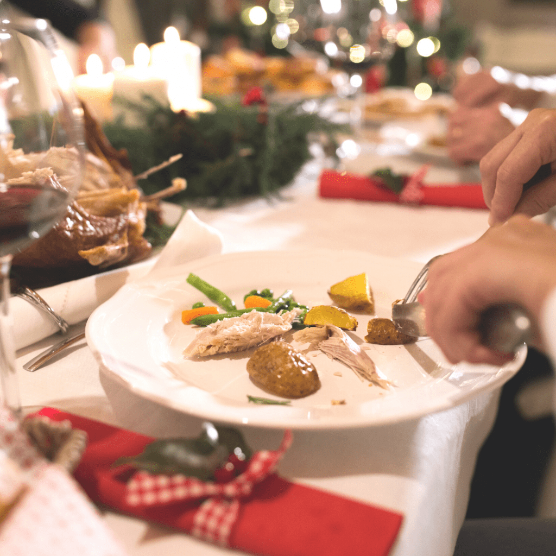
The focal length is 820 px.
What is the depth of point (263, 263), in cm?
65.4
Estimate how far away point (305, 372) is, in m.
0.486
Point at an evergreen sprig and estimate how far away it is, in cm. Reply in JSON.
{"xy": [221, 146], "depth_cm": 92.4}
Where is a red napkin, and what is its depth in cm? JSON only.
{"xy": [383, 193], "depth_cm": 92.5}
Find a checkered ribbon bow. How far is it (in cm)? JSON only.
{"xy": [214, 493], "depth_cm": 40.8}
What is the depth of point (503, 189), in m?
0.594
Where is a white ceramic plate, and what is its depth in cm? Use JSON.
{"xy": [226, 384], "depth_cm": 50.0}
